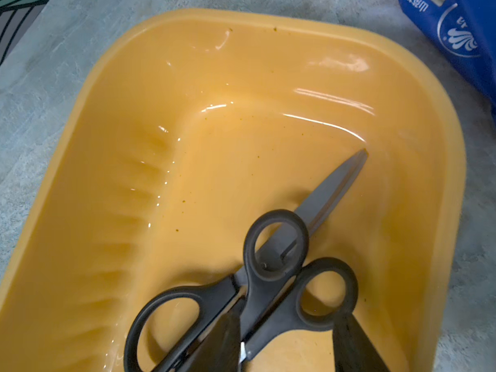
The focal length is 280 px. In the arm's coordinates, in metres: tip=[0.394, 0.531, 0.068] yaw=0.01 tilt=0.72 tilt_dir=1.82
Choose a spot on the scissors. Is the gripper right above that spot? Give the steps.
Scissors: pixel (270, 307)
Where the gripper would land: (297, 304)
Error right in the picture ≈ -0.013 m
Error up in the picture ≈ -0.002 m
Picture right, in the arm's axes = (cos(yaw), sin(yaw)) = (cos(0.01), sin(0.01)) = (1.000, 0.010)
Picture up, in the arm's axes = (-sin(yaw), cos(yaw)) = (-0.010, 1.000)
Move = error right * picture right + error up * picture up = -0.013 * (1.000, 0.010) + (-0.002) * (-0.010, 1.000) = (-0.013, -0.002) m
New position = tip + move = (0.394, 0.531) + (-0.013, -0.002) = (0.381, 0.529) m
Length of the move = sqrt((-0.013)^2 + (-0.002)^2) = 0.013 m
Lined up (within 0.02 m)? 0.013 < 0.02, so yes
